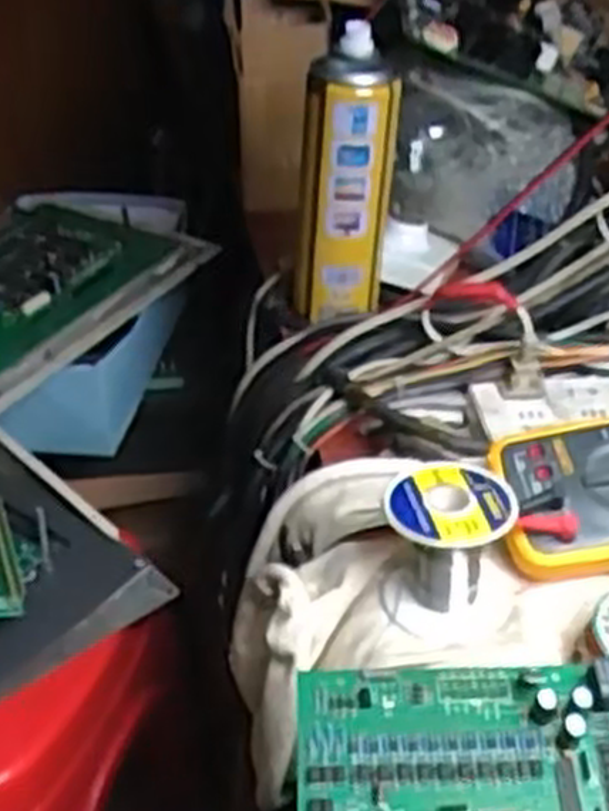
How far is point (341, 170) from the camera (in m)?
0.765
